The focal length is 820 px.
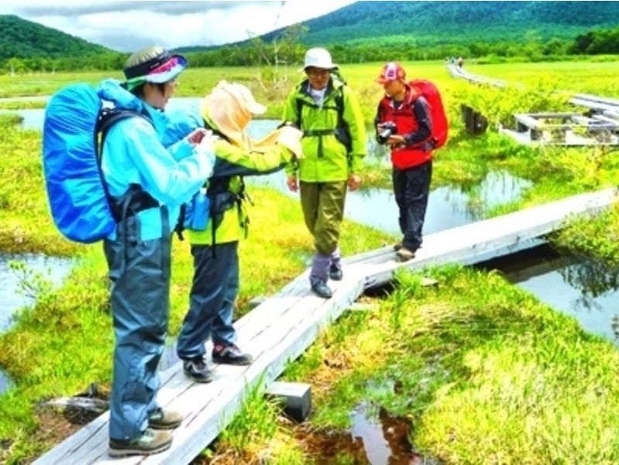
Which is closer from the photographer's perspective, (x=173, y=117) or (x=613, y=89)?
(x=173, y=117)

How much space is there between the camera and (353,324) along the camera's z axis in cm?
741

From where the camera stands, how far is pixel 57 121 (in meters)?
3.85

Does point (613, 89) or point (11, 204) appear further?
point (613, 89)

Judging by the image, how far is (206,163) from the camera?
4297mm

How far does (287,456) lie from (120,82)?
2.51 meters

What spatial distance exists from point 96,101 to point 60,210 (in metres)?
0.55

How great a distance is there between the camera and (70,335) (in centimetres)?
777

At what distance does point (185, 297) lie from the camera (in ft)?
29.1

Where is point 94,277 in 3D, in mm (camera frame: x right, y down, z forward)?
(-2491, 526, 9493)

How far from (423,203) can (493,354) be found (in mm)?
2502

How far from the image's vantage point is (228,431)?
17.2 ft

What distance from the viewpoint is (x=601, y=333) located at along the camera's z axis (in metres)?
7.76

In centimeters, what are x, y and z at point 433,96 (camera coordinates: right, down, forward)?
(124, -136, 817)

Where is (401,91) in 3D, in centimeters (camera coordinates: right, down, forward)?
(90, -139, 809)

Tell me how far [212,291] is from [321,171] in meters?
2.13

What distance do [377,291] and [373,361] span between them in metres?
2.12

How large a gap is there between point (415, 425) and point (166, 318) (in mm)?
2095

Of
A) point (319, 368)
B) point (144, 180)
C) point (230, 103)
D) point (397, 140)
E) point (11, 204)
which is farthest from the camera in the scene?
point (11, 204)

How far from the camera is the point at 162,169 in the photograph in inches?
159

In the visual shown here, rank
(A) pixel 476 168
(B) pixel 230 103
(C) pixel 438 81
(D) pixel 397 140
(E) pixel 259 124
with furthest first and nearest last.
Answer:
(C) pixel 438 81, (E) pixel 259 124, (A) pixel 476 168, (D) pixel 397 140, (B) pixel 230 103

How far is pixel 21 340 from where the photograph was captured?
7650 mm
